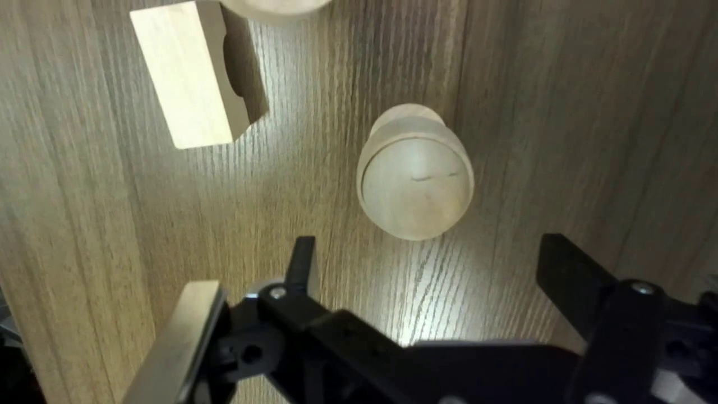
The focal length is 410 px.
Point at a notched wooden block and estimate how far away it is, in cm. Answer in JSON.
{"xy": [180, 30], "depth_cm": 17.1}
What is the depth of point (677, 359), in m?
0.10
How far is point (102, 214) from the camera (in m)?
0.25
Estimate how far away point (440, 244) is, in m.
0.24
